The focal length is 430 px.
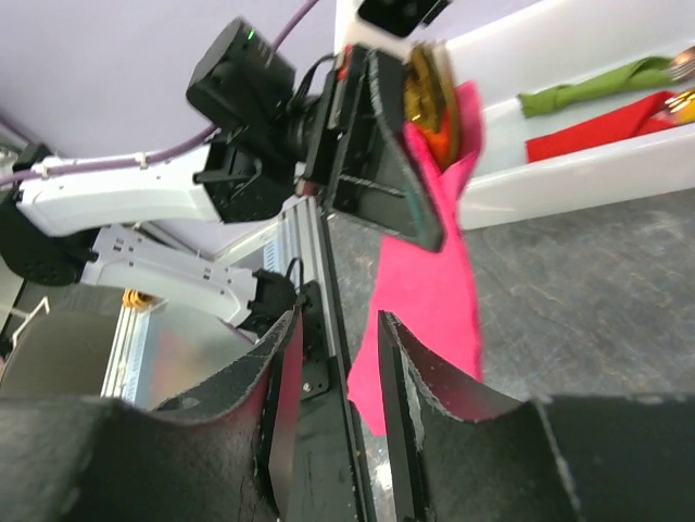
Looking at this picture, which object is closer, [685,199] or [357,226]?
[685,199]

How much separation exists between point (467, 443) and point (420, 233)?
18.1cm

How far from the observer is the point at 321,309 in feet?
2.25

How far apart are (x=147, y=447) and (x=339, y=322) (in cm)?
62.5

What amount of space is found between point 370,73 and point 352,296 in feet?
1.50

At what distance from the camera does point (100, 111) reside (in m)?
0.66

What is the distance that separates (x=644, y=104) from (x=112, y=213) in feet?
2.05

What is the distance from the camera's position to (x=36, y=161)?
405 mm

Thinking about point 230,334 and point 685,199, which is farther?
point 230,334

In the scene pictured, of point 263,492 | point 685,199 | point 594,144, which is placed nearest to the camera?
point 263,492

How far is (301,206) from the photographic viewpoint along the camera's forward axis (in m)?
0.87

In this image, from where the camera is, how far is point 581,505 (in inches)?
1.18

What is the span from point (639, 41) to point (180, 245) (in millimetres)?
854

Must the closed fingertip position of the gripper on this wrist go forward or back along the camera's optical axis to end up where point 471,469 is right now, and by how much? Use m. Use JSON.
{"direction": "back", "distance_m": 0.097}

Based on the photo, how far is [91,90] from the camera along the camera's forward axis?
0.64 meters

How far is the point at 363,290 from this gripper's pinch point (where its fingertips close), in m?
0.52

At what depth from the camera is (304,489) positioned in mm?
543

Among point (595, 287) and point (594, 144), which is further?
point (594, 144)

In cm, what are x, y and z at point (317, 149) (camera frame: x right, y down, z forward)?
(-1.7, -7.0, 26.5)

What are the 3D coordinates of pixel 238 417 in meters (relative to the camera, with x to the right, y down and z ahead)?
(-0.017, 0.024, 0.067)

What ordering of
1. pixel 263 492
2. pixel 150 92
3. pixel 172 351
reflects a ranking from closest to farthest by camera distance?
1. pixel 263 492
2. pixel 150 92
3. pixel 172 351

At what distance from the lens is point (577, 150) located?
1.818ft

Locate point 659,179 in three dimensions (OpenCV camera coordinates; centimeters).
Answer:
(34.3, -9.0, 45.9)

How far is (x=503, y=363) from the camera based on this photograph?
1.618 ft

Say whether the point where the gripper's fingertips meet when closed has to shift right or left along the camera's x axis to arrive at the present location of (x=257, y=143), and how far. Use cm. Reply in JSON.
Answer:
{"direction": "left", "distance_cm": 6.4}

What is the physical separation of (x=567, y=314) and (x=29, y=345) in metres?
1.49

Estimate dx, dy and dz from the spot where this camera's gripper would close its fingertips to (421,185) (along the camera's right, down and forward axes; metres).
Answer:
(0.042, -0.061, 0.075)
